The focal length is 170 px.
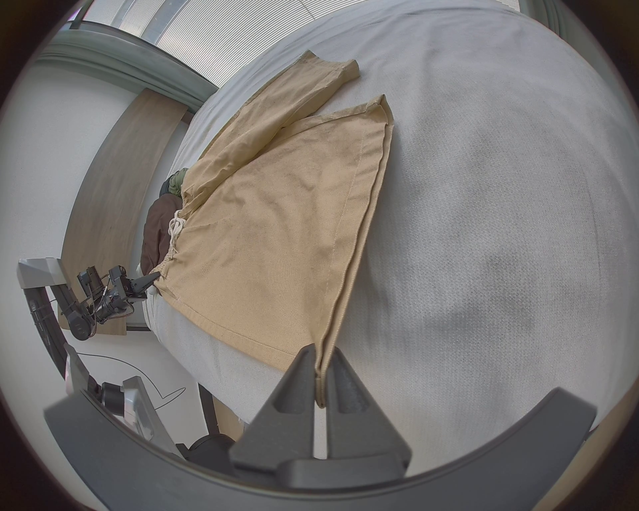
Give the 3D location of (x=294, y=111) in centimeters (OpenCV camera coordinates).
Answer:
(-3.2, -18.9, 18.4)

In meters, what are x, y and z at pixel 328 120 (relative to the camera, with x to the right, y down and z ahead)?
(0.010, -0.151, 0.163)

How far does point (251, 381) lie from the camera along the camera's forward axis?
17.3cm

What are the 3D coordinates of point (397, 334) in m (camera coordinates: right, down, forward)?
(0.056, 0.056, 0.109)

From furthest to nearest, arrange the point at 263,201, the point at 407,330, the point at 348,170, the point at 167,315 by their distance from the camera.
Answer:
the point at 167,315, the point at 263,201, the point at 348,170, the point at 407,330

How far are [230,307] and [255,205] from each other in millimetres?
126

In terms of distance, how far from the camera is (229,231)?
0.720 ft

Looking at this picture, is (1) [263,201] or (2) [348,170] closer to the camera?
(2) [348,170]

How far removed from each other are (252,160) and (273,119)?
0.072 metres

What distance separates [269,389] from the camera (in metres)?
0.157

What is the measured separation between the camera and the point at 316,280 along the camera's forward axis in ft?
0.444

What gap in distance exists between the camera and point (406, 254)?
11.6cm

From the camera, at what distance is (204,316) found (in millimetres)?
209

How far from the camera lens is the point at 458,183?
0.100 meters

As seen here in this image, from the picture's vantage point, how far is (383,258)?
0.407ft

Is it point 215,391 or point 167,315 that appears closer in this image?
point 215,391

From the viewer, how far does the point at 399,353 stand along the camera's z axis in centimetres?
10.6

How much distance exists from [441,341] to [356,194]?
0.398 ft

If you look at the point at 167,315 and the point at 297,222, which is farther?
the point at 167,315

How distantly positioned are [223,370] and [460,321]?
28.8 centimetres

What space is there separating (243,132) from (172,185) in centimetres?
37.1

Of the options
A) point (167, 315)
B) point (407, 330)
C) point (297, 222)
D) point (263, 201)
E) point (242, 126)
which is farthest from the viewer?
point (167, 315)

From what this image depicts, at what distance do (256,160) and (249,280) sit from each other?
0.179m
